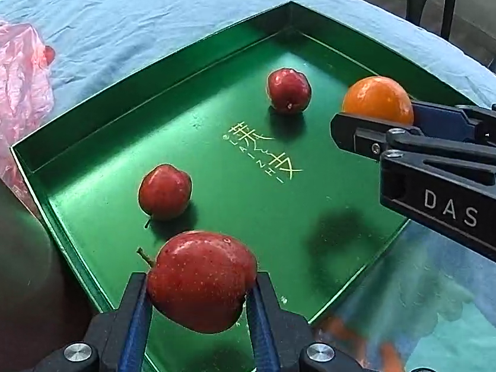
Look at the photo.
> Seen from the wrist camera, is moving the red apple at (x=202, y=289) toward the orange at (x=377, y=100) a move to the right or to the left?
right
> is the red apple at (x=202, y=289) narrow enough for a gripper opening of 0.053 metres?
yes
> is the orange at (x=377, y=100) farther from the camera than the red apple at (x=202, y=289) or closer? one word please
farther
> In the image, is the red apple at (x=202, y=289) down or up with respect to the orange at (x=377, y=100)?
down
